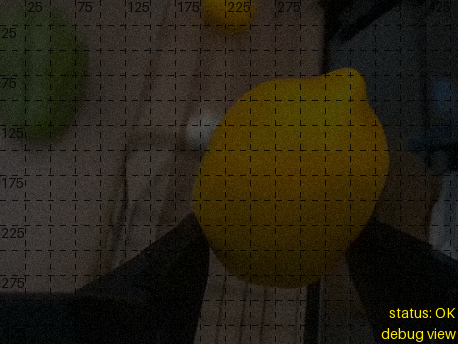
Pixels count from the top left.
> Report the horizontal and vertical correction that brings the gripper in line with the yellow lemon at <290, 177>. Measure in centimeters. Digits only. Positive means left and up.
(-0.1, +2.9)
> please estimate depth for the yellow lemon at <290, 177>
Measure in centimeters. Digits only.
7.5
